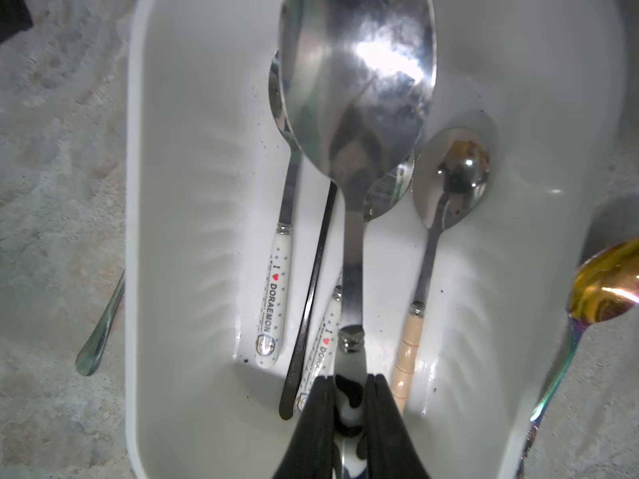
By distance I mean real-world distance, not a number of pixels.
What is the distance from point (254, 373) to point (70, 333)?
14.3cm

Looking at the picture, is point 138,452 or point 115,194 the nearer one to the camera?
point 138,452

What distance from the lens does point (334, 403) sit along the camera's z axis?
3.28 inches

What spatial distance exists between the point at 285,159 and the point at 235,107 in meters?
0.036

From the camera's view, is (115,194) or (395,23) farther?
(115,194)

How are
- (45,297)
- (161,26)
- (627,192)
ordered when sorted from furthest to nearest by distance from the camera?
1. (45,297)
2. (627,192)
3. (161,26)

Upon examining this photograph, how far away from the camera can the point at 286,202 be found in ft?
0.533

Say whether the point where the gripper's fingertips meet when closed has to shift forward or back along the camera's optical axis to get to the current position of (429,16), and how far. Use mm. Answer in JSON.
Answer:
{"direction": "back", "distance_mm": 17}

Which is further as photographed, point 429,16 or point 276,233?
point 276,233

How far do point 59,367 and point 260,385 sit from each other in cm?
16.2

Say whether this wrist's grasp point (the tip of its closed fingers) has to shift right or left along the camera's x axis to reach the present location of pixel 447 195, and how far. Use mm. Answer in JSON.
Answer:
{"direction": "right", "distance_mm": 61}

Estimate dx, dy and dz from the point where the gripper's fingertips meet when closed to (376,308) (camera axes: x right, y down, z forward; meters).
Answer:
(0.027, -0.011, 0.067)

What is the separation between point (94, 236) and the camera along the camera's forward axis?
19.6cm

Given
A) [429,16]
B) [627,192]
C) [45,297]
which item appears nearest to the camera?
[429,16]

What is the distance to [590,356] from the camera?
0.143 m

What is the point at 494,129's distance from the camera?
0.133 metres

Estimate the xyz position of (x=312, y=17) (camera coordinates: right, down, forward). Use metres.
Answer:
(-0.002, -0.062, 0.080)

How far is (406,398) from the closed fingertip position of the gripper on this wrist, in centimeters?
9.1

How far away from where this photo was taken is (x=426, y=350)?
0.525 feet

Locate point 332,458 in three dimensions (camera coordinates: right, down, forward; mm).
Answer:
(4, 52, 68)

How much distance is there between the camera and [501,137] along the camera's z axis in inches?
5.23

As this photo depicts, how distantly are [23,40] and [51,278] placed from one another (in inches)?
5.64

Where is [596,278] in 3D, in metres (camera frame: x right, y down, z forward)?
(0.141, 0.019, 0.126)

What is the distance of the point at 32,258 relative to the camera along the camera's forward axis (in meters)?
0.209

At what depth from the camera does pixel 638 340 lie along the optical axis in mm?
136

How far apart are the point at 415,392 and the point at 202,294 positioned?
14.0cm

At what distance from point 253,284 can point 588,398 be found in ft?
0.697
